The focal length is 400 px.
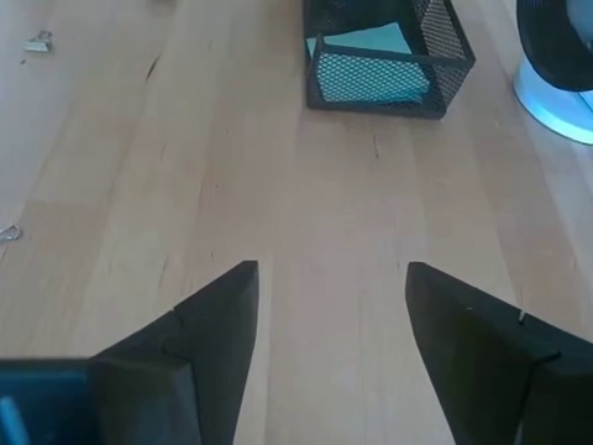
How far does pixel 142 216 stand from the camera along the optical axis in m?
0.228

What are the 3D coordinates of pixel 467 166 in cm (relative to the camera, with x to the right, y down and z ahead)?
(11.9, -3.9, 28.0)

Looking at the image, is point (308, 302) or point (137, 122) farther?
point (137, 122)

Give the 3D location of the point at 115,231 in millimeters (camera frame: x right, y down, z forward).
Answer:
(-101, 5, 222)

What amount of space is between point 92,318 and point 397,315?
0.511ft

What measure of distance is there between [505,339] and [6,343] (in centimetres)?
21.0

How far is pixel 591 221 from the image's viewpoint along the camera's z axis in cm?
26.7

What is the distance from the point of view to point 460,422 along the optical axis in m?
0.080

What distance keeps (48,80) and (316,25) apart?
21.2 cm

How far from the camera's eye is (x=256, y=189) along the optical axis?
0.248 meters

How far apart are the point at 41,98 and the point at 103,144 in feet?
0.202

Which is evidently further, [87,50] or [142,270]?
[87,50]

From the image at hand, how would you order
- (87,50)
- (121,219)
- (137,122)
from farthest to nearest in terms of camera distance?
(87,50) > (137,122) > (121,219)

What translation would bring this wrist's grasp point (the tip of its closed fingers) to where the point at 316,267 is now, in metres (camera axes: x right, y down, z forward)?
(0.002, 0.007, 0.116)

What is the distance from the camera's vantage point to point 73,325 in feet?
0.630

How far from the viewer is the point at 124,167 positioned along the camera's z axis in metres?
0.245

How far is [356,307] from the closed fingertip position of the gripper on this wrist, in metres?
0.112

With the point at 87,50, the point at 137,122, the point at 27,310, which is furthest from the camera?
the point at 87,50

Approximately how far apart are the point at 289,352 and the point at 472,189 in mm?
165

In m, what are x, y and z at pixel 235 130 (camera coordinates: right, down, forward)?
(-0.042, -0.063, 0.272)

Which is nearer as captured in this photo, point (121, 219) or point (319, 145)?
point (121, 219)

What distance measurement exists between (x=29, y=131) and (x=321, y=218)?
0.632 feet

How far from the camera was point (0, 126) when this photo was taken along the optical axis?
0.819ft

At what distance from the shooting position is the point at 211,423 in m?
0.067

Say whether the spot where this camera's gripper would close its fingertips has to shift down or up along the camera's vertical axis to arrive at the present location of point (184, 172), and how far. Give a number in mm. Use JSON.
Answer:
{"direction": "up", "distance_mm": 49}

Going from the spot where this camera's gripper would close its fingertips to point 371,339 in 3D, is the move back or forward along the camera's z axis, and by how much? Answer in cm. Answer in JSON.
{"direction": "forward", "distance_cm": 9.8}

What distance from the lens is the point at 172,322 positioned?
0.227 feet
